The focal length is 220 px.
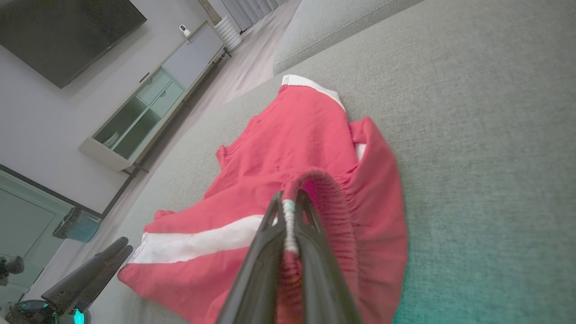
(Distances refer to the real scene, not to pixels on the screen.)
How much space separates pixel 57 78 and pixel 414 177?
8.627 feet

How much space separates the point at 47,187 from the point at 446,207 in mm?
2493

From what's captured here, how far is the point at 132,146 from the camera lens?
1959 millimetres

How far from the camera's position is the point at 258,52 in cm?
221.0

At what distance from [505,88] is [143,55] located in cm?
301.1

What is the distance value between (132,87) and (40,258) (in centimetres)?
187.5

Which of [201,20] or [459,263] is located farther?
[201,20]

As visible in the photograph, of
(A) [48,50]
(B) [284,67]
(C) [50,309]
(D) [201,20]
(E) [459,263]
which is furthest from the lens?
(D) [201,20]

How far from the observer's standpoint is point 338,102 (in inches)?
7.45

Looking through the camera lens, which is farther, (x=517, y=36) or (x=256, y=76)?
(x=256, y=76)

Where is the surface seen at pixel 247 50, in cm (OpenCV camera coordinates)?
(-48.9, -153.4, 260.6)

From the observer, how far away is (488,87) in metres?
0.13

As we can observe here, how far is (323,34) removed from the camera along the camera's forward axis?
492 millimetres

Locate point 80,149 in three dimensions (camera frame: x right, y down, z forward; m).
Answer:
(-1.732, -0.254, 1.787)

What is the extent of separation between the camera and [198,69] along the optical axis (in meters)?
2.49

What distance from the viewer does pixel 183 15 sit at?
2.71 meters

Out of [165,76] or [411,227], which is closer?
[411,227]

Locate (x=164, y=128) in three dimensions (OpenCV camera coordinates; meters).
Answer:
(-1.217, -0.506, 2.153)

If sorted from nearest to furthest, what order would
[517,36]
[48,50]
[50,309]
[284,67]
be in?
[517,36] → [50,309] → [284,67] → [48,50]

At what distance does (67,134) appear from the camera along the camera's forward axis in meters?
1.76

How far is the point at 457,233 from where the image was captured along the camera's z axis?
0.348 ft

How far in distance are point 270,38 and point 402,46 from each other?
249.5 centimetres

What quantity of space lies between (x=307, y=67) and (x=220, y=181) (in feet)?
0.72
